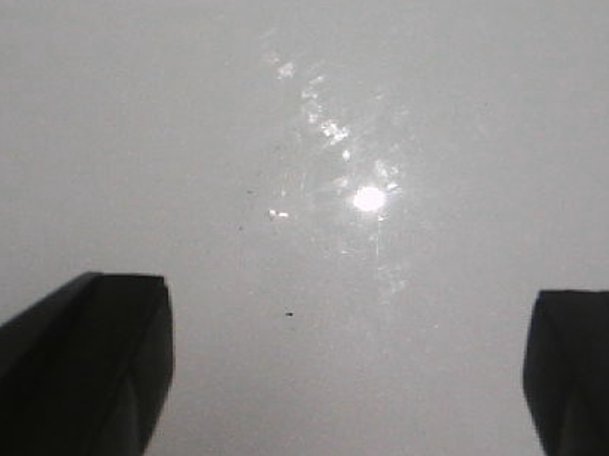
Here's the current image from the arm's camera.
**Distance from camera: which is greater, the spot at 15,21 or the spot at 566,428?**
The spot at 15,21

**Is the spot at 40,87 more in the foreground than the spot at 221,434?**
No

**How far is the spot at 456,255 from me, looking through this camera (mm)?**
339mm

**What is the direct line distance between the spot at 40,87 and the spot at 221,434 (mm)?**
234mm

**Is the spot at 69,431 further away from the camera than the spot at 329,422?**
No

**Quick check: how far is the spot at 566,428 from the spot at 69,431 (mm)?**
59mm

